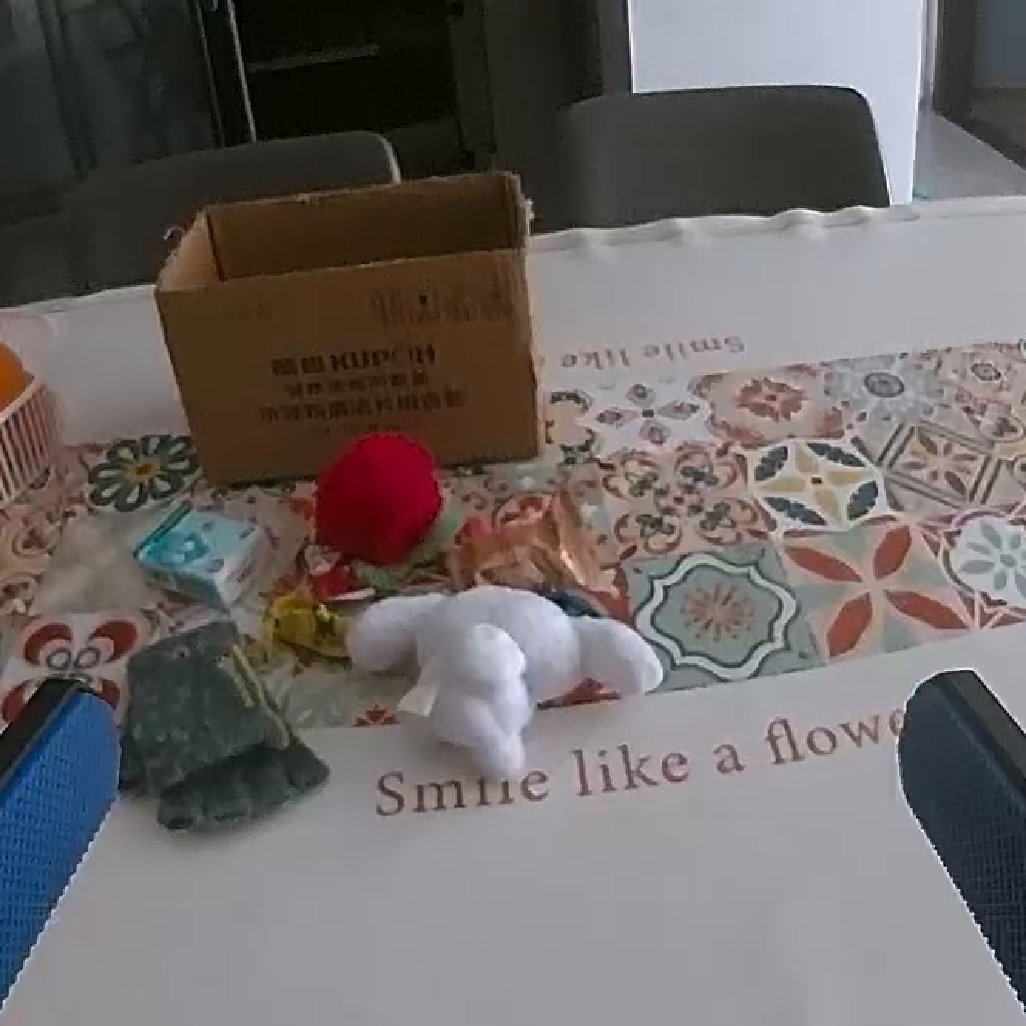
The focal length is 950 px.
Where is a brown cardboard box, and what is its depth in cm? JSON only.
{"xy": [357, 310], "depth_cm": 55.8}
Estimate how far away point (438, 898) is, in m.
0.369
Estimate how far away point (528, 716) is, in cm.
42.0
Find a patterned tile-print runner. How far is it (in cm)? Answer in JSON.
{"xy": [812, 513], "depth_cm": 55.8}
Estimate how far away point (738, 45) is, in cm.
163.5
